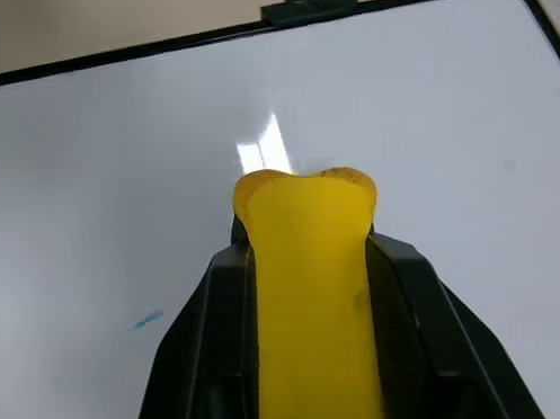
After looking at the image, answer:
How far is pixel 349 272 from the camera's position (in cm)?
9.1

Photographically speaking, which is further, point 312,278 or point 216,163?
point 216,163

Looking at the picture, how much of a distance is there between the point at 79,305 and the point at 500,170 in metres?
0.121

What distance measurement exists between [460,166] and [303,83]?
0.170ft

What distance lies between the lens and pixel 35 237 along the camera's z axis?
0.116 metres

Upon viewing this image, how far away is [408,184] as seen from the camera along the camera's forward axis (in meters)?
0.127

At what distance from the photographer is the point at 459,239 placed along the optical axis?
0.122 meters

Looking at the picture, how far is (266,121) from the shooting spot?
5.17 inches

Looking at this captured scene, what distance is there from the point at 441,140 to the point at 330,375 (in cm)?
8.2

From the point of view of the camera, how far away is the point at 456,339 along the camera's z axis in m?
0.065

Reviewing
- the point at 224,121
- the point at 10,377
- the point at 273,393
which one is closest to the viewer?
the point at 273,393

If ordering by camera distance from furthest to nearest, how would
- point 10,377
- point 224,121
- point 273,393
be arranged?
point 224,121 → point 10,377 → point 273,393

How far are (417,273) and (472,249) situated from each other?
51 millimetres

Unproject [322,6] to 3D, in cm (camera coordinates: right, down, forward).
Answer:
(1.4, -6.6, 14.4)

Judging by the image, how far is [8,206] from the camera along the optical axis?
0.386ft

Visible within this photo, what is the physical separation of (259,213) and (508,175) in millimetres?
78

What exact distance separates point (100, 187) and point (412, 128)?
0.299 ft

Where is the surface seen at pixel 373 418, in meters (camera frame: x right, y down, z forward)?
(0.016, 0.036, 0.077)

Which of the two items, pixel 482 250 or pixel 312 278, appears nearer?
pixel 312 278

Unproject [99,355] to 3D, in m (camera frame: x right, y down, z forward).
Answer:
(-0.045, 0.036, 0.108)

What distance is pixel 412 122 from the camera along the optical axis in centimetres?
13.3

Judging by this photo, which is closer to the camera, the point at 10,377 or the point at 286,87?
the point at 10,377

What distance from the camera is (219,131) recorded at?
0.130m
